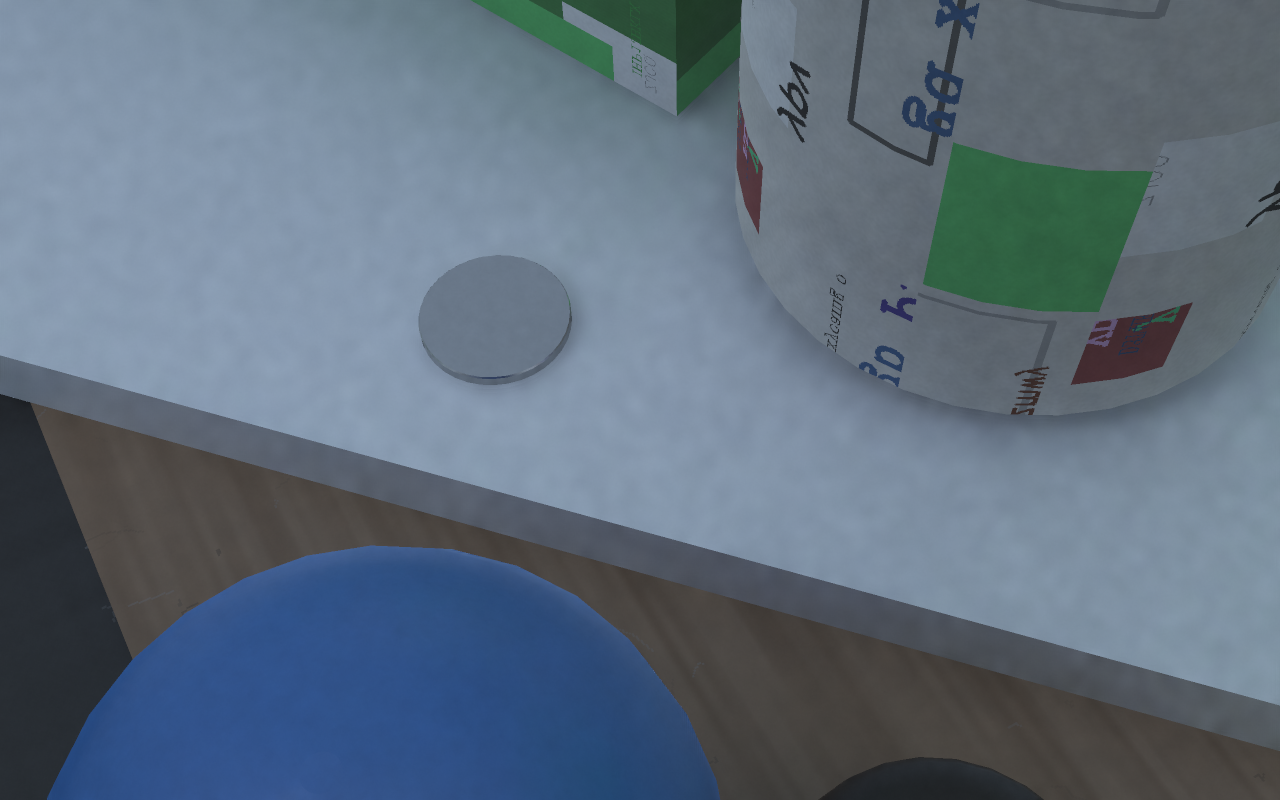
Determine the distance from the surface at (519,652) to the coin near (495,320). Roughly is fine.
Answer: 4 inches
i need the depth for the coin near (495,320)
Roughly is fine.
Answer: 9 inches
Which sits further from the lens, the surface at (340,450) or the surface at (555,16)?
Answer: The surface at (555,16)
